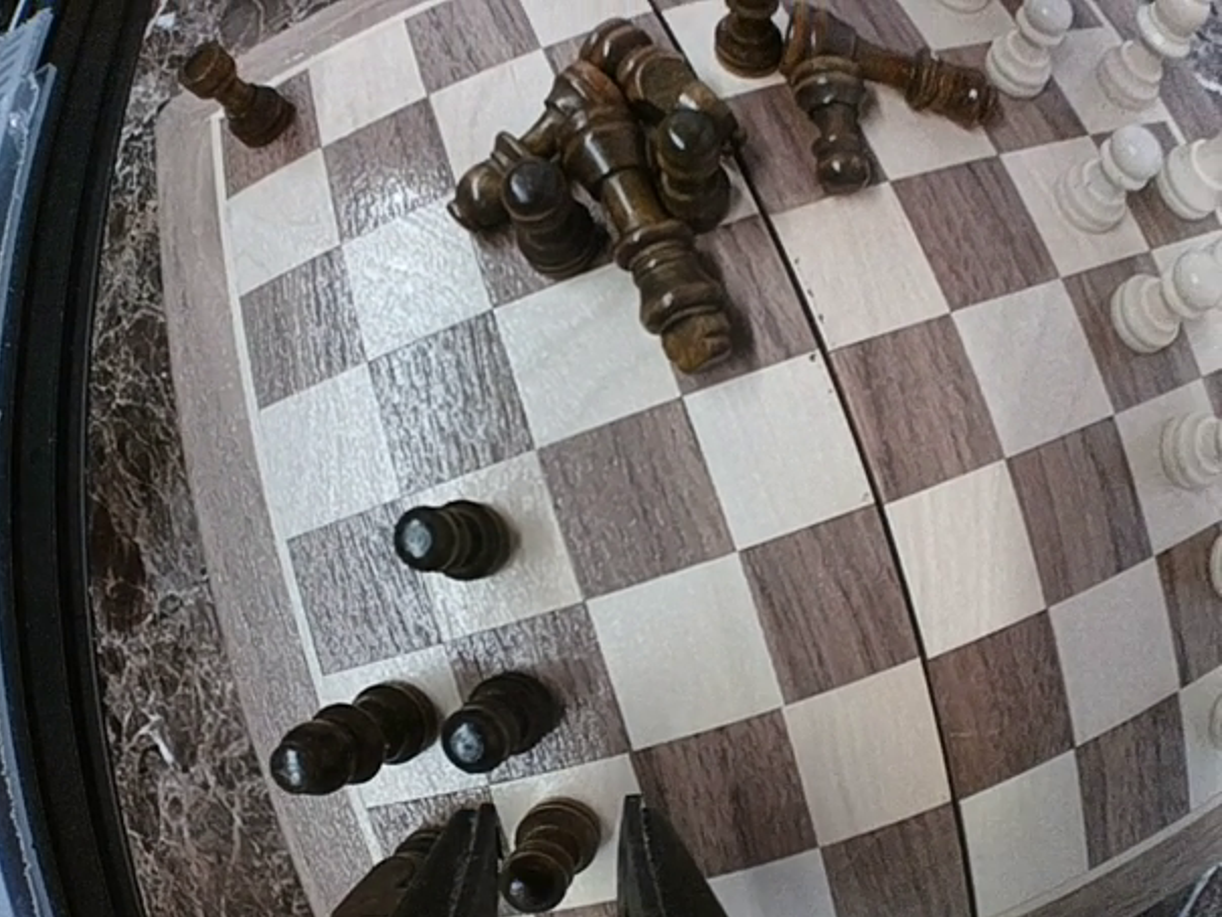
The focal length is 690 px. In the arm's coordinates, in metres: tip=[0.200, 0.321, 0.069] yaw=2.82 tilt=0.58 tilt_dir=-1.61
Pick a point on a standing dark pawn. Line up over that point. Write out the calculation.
Standing dark pawn: pixel (553, 845)
Where the gripper would land: (589, 773)
Gap right in the picture ~ -0.003 m
Gap up in the picture ~ -0.009 m
Picture right, in the arm's axes = (cos(yaw), sin(yaw)) = (cos(2.82), sin(2.82)) = (-0.949, 0.316)
Picture up, in the arm's axes = (-sin(yaw), cos(yaw)) = (-0.316, -0.949)
Move = gap right * picture right + gap up * picture up = -0.003 * (-0.949, 0.316) + (-0.009) * (-0.316, -0.949) = (0.006, 0.008) m
New position = tip + move = (0.200, 0.321) + (0.006, 0.008) = (0.206, 0.329) m
Length of the move = sqrt(0.006**2 + 0.008**2) = 0.010 m
Lined up before the move (within 0.02 m)? 0.010 < 0.02, so yes
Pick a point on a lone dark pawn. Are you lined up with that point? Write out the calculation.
Lone dark pawn: pixel (235, 92)
Where the gripper would land: (589, 773)
Gap right in the picture ~ -0.082 m
Gap up in the picture ~ 0.154 m
Picture right, in the arm's axes = (cos(yaw), sin(yaw)) = (cos(2.82), sin(2.82)) = (-0.949, 0.316)
Picture up, in the arm's axes = (-sin(yaw), cos(yaw)) = (-0.316, -0.949)
Move = gap right * picture right + gap up * picture up = -0.082 * (-0.949, 0.316) + 0.154 * (-0.316, -0.949) = (0.029, -0.172) m
New position = tip + move = (0.200, 0.321) + (0.029, -0.172) = (0.229, 0.149) m
Length of the move = sqrt(0.029**2 + (-0.172)**2) = 0.174 m
Lined up (within 0.02 m)? 0.174 >= 0.02, so no
